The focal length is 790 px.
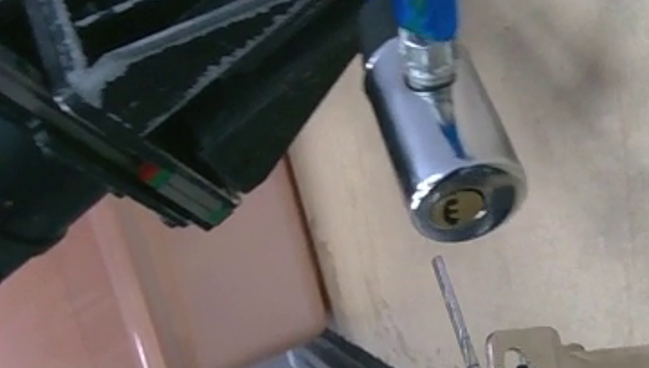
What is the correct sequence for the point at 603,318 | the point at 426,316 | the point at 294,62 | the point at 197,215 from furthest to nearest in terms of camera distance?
the point at 426,316
the point at 197,215
the point at 294,62
the point at 603,318

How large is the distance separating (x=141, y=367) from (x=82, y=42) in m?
0.327

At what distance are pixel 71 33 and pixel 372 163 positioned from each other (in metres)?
0.167

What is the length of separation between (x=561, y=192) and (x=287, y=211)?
34.2 centimetres

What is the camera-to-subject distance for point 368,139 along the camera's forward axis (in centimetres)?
34.8

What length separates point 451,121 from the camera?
158mm

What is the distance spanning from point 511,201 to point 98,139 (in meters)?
0.109

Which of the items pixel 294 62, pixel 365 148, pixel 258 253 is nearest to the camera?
pixel 294 62

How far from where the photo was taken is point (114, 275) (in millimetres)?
490

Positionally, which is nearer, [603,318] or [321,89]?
[603,318]

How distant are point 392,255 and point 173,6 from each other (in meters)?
0.178

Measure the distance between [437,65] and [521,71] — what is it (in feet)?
0.156

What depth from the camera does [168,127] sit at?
0.219 meters

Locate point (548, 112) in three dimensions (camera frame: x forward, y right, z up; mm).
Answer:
(190, 55, 18)

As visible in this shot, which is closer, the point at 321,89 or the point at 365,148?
the point at 321,89

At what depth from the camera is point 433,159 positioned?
155 mm

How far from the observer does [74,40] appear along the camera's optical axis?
0.207m

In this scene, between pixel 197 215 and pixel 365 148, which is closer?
pixel 197 215

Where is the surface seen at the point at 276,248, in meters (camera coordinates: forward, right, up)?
(0.522, -0.028, -0.041)

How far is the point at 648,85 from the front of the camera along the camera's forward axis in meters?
0.149

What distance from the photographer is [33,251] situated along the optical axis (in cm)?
25.5

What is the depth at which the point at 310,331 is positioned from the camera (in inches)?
20.85

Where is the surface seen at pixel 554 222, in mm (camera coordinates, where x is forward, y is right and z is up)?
(201, 61, -10)
